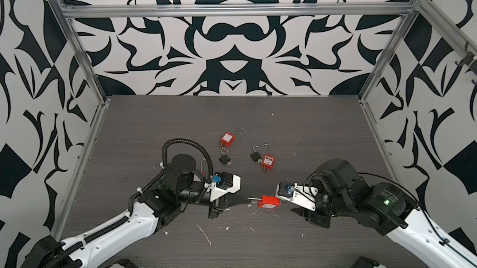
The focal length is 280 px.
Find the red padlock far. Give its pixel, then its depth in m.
(227, 138), 1.081 m
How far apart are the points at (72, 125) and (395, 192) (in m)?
1.01
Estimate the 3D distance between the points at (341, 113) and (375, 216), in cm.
79.7
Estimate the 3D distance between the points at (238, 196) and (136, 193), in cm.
24.0
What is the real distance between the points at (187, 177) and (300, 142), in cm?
61.3
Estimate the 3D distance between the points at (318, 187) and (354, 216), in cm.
13.4
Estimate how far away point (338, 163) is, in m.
0.54
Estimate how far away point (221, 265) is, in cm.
80.3
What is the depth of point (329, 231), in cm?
86.7
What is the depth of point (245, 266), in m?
0.80
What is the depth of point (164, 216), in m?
0.59
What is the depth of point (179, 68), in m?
1.17
